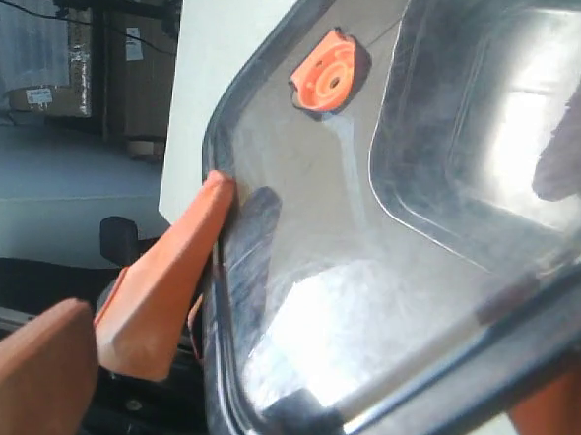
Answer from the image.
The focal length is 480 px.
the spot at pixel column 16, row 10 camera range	1.51 m
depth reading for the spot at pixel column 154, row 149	1.71 m
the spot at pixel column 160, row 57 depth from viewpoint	1.54 m
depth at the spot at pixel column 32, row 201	1.37 m
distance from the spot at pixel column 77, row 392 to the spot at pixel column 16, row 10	1.77 m
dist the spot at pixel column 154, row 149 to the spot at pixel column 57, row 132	0.48 m
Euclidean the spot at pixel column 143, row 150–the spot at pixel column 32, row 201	0.46 m
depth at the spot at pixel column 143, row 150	1.73 m
